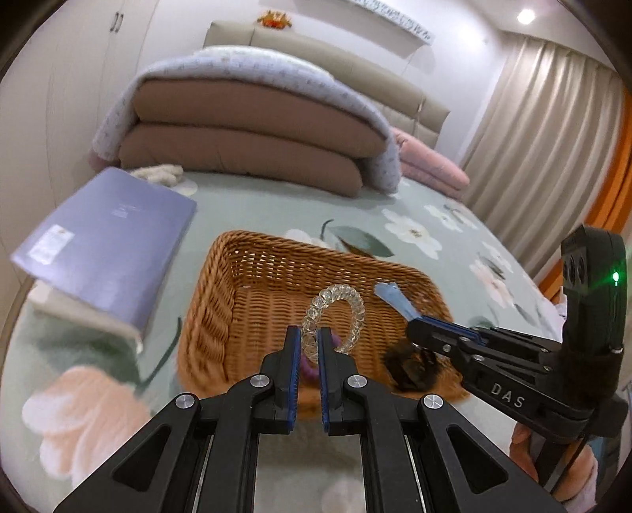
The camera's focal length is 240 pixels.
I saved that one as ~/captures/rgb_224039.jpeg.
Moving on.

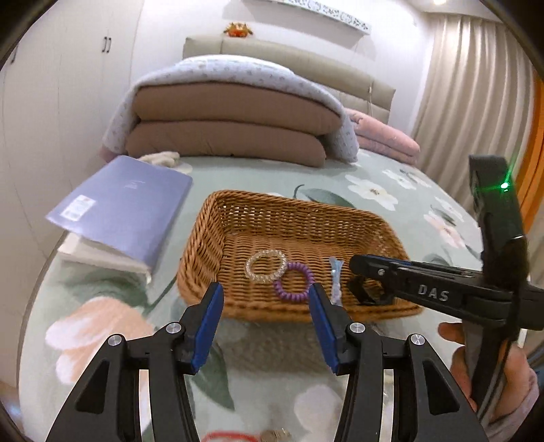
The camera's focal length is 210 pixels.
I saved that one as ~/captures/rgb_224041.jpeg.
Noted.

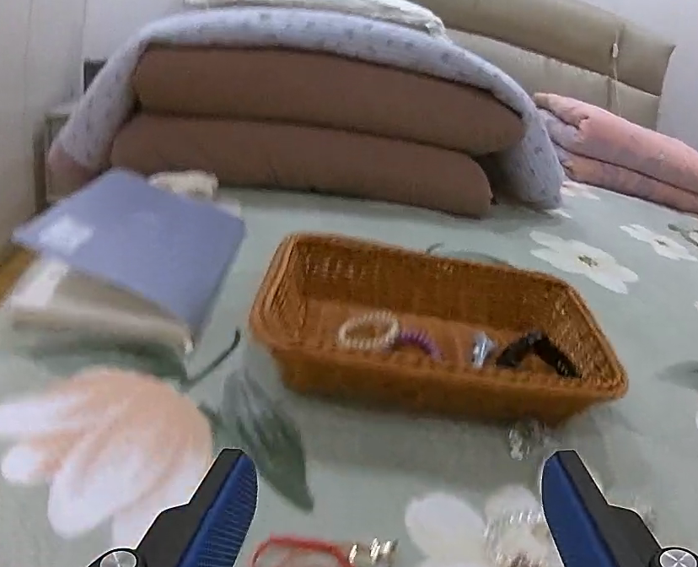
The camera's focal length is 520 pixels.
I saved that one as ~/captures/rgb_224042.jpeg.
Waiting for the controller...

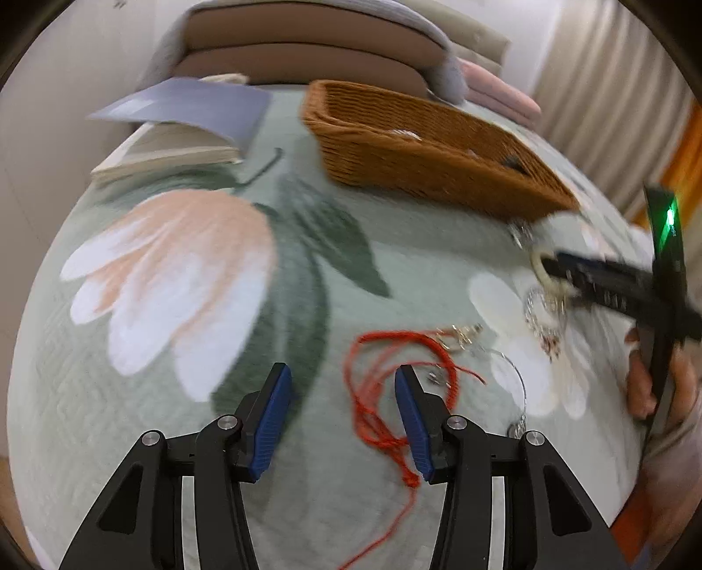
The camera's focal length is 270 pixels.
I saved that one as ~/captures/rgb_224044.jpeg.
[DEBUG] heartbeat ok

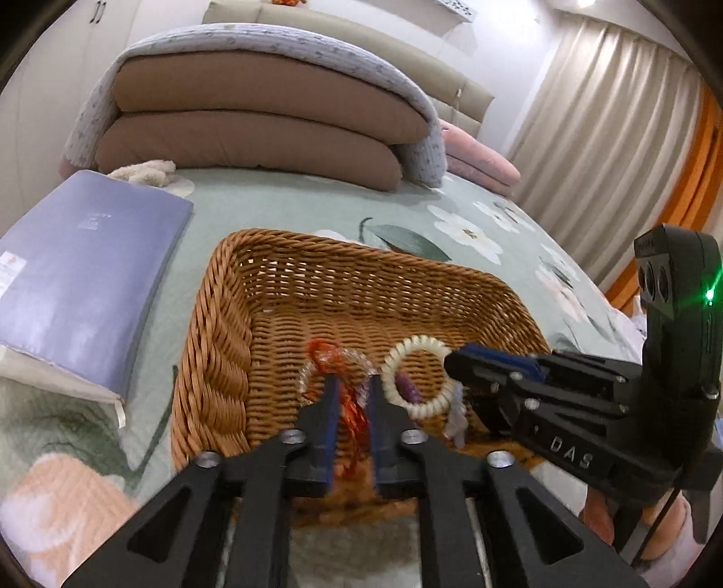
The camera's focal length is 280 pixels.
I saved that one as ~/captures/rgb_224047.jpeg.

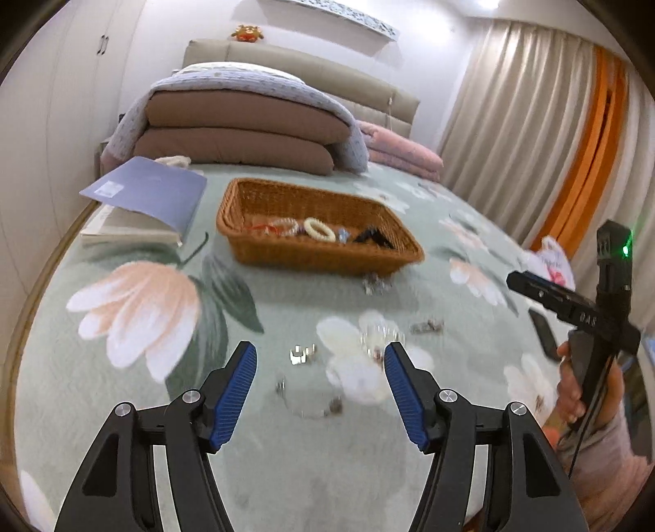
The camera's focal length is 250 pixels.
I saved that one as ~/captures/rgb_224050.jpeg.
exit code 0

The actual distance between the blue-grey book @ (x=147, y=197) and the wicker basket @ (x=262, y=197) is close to 19.5cm.
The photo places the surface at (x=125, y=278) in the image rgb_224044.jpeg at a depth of 12.7cm.
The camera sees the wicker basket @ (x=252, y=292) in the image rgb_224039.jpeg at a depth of 27.7cm.
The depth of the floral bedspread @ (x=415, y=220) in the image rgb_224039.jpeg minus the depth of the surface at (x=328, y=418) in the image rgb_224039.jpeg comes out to 63.4cm.
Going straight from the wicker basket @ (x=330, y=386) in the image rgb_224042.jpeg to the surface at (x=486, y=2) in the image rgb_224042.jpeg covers 178.7cm.
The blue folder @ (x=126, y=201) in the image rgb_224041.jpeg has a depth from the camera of 27.3cm.
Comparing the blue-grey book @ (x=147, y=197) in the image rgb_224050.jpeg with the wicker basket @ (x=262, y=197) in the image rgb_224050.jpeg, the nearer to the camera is the blue-grey book.
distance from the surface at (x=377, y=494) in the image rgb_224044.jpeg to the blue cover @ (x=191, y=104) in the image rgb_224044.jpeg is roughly 37.0cm
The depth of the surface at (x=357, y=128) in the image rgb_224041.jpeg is 112.0cm.
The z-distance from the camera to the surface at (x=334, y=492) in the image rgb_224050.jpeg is 14.3cm.
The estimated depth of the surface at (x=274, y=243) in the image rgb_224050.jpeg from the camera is 27.5cm.
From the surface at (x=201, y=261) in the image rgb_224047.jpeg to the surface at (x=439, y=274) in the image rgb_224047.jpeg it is 23.2cm.
